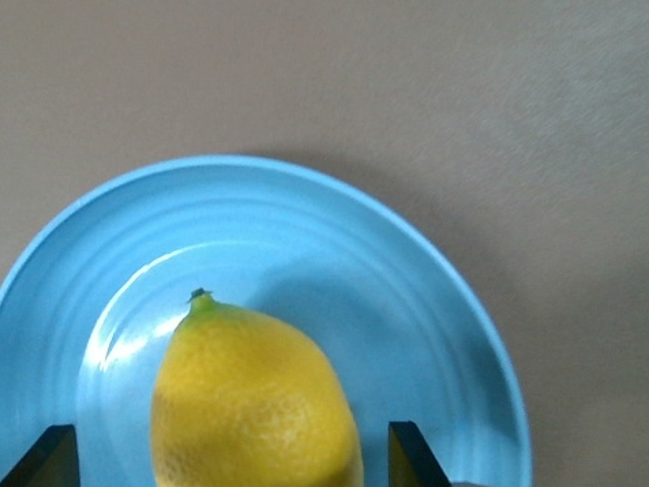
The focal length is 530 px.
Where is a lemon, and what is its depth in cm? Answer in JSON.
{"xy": [258, 460], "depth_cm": 13.1}
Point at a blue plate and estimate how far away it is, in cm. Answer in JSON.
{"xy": [288, 243], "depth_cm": 17.6}
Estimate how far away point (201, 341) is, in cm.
14.6
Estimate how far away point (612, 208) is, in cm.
16.5
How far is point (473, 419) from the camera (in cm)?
16.2
